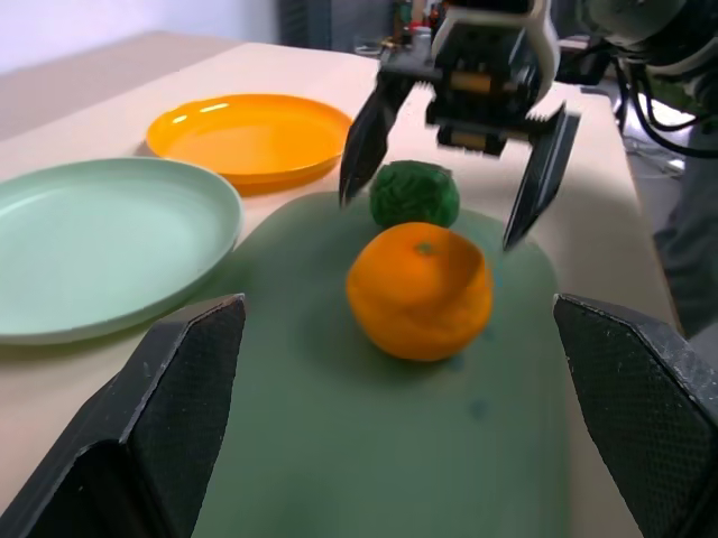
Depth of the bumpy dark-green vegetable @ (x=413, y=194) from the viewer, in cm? I'd estimate 29.7 centimeters.
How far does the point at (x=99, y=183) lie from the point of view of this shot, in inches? Somewhere near 14.1 inches.
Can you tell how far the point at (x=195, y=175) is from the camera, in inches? The camera is 14.1 inches from the point at (x=195, y=175).
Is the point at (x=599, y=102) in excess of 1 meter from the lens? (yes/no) no
